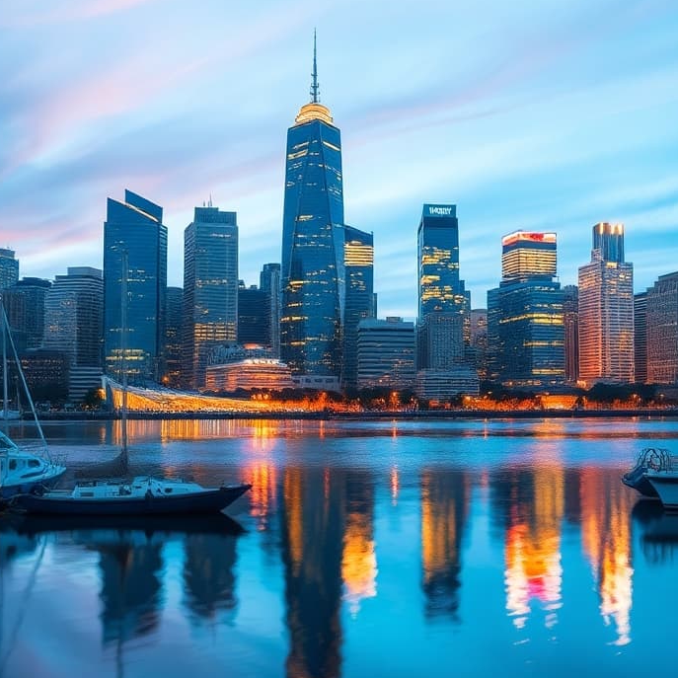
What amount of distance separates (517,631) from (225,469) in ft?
150

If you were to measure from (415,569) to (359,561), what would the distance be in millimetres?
2088

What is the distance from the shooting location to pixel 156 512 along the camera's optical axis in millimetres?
35549

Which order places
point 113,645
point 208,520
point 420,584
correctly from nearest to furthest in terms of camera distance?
1. point 113,645
2. point 420,584
3. point 208,520

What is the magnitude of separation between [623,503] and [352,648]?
81.4 ft

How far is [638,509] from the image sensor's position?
37.7 m

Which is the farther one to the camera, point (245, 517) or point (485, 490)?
point (485, 490)

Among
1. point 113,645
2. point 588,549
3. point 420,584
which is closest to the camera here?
point 113,645

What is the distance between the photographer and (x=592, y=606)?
2191cm

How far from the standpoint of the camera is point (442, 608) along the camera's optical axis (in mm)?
22142

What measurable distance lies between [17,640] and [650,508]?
26.2m

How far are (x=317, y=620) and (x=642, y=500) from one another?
23.6m

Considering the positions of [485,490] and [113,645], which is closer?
[113,645]

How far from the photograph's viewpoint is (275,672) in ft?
56.9

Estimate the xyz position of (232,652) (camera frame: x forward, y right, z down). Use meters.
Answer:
(18.63, -2.09, 6.22)

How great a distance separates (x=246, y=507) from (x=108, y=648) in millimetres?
21302

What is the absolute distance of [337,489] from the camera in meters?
49.9

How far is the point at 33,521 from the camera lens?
36.2 metres

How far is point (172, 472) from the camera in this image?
2393 inches

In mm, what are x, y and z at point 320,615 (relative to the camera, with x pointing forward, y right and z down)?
(21591, -410, 6398)

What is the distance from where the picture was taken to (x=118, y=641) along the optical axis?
19.8m

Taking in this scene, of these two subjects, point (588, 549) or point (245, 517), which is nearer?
point (588, 549)

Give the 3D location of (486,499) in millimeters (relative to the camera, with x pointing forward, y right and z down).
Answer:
(44577, 7189, 7841)
